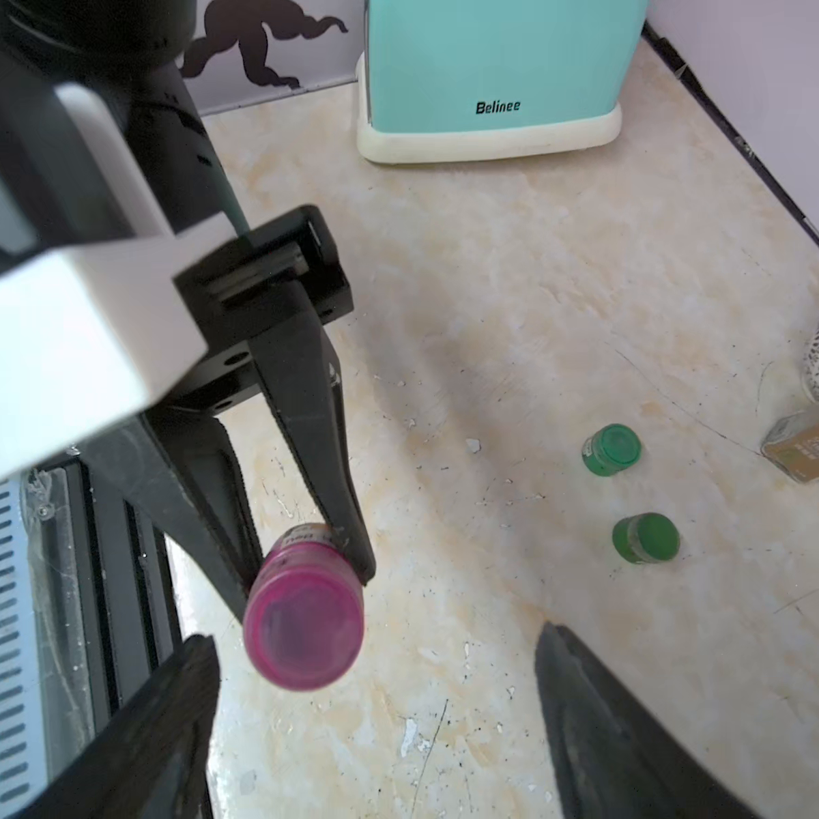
Question: If a divider were set up midway between the magenta paint jar @ (306, 592) and the green jar @ (611, 450), which compartment would the magenta paint jar @ (306, 592) end up in, from the camera's view: left or right?
Answer: left

Question: Putting the green jar @ (611, 450) and the magenta paint jar @ (306, 592) in a lunchbox without changing their sideways order in the image, on which side does the magenta paint jar @ (306, 592) end up: right or left?
Answer: left

Question: With fake shallow focus locked on the nearest part of the scene, which of the green jar @ (611, 450) or the magenta paint jar @ (306, 592) would look softer?
Answer: the green jar

